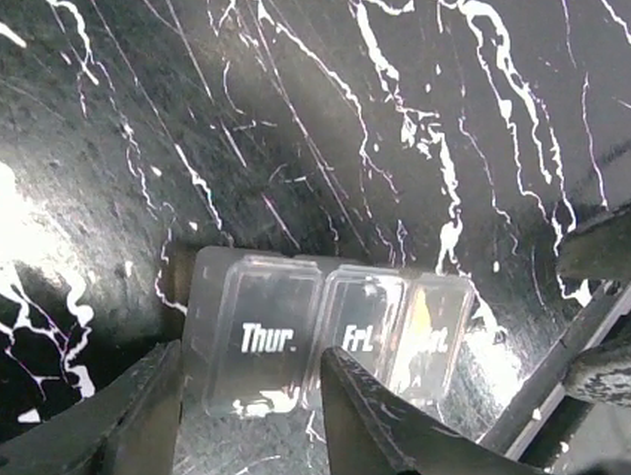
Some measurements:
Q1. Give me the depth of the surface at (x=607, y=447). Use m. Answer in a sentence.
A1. In camera coordinates, the surface at (x=607, y=447) has a depth of 0.285 meters.

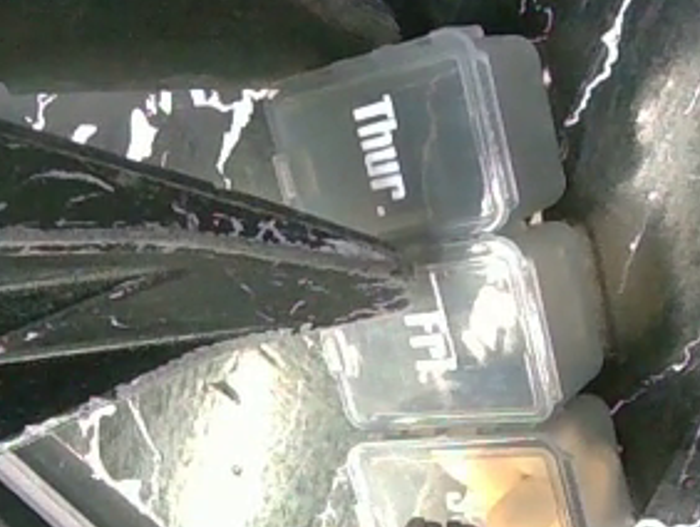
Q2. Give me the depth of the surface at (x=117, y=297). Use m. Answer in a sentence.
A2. In camera coordinates, the surface at (x=117, y=297) has a depth of 0.126 meters.

